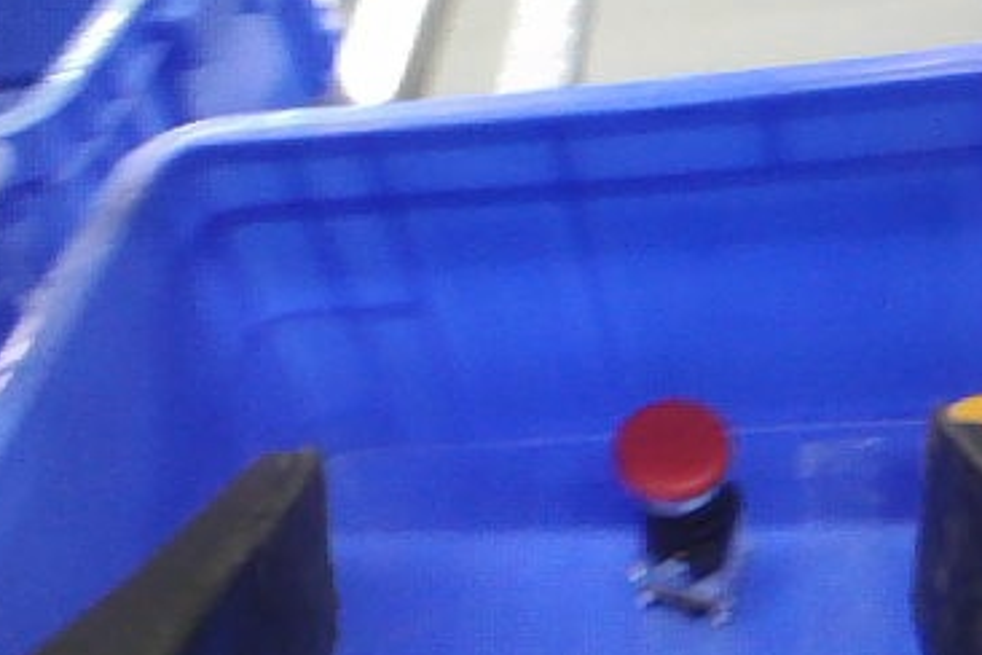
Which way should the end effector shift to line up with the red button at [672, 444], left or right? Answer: right
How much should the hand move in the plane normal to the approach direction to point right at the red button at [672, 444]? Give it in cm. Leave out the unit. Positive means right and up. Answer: 1.9, -15.7
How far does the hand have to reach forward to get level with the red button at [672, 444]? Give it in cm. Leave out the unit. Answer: 26.4
